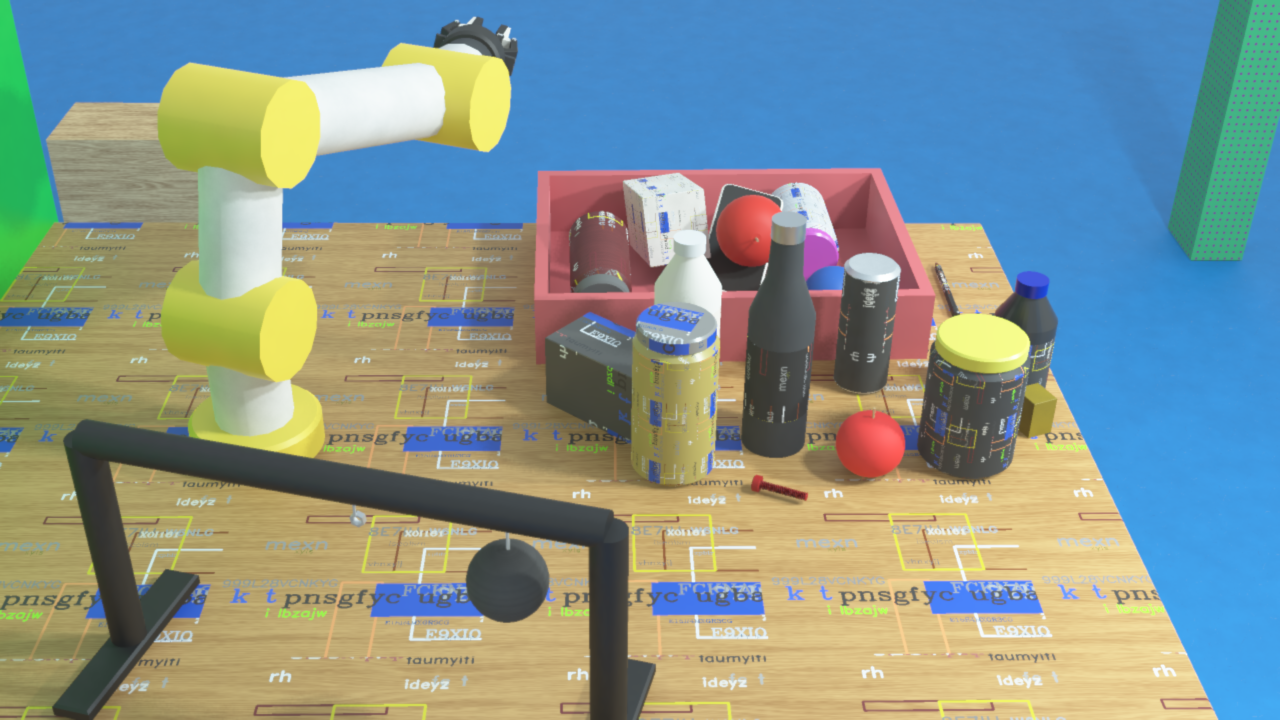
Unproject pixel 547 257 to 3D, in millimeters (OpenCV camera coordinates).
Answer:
(-96, -106, 1525)

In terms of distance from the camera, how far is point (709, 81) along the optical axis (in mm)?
3957

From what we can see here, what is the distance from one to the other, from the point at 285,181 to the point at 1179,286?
2.288 metres

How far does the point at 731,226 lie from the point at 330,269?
45.9 centimetres

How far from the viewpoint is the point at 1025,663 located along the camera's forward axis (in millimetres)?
1134

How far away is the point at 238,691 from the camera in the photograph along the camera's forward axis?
109.8 cm

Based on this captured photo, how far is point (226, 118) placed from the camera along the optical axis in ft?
3.894

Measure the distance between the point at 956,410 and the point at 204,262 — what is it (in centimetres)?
66.3

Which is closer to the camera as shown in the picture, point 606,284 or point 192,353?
point 192,353

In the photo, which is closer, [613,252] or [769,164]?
[613,252]

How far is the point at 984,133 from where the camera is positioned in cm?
368.4

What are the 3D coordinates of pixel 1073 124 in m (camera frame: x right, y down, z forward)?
(1.103, -0.599, 3.739)

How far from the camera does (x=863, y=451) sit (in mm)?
1301

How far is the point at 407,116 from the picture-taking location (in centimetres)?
134.3

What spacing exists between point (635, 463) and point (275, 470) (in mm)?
415

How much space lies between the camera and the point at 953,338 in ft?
4.241
